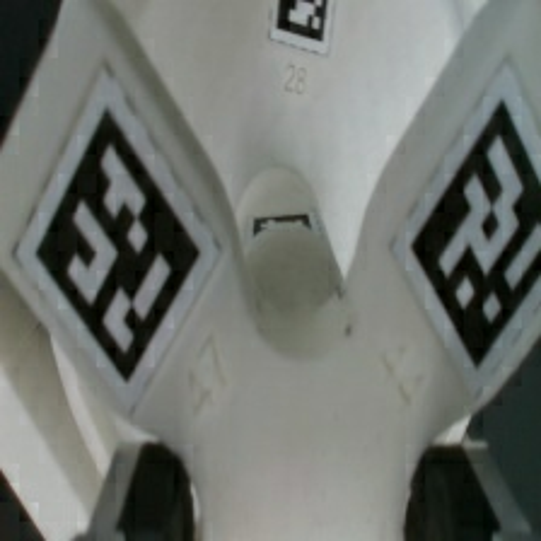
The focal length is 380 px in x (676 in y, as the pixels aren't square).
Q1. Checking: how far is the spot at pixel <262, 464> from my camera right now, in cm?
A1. 6.9

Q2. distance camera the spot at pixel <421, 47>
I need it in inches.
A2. 6.3

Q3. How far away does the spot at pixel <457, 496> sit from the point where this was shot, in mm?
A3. 67

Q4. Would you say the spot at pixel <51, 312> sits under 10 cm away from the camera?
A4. Yep

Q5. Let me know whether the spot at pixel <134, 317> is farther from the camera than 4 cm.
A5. Yep

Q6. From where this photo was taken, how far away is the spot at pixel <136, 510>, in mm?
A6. 65

